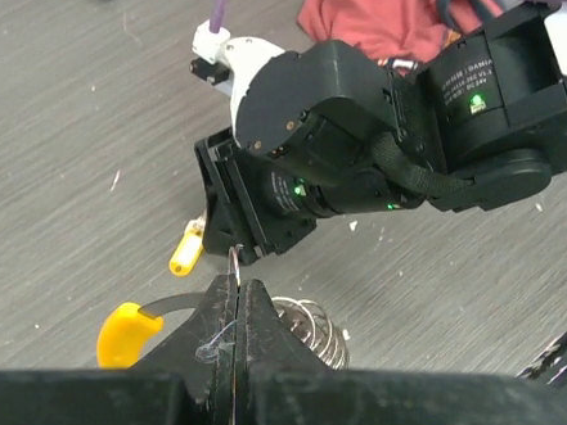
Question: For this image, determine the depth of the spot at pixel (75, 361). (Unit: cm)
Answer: Approx. 41.9cm

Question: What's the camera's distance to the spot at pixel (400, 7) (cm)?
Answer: Approx. 57.3cm

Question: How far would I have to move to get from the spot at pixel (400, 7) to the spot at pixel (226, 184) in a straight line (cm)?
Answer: Approx. 34.4cm

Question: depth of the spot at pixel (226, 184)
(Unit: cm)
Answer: Approx. 35.6cm

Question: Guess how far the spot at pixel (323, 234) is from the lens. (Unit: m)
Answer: Approx. 0.485m

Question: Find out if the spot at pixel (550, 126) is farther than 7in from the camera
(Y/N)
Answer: Y

